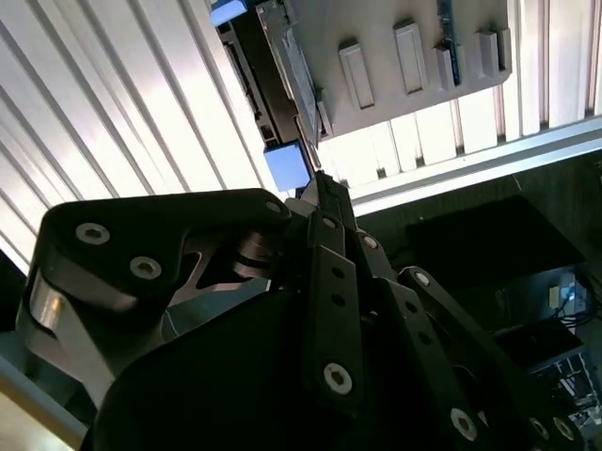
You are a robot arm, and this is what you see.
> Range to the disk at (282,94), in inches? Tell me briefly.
The distance from the camera to the disk at (282,94) is 7.6 in.
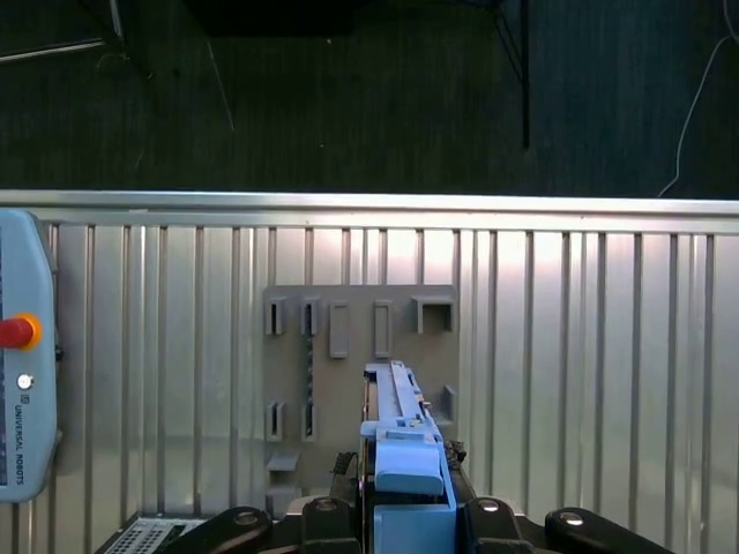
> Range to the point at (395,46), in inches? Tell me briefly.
The distance from the camera to the point at (395,46) is 52.2 in.
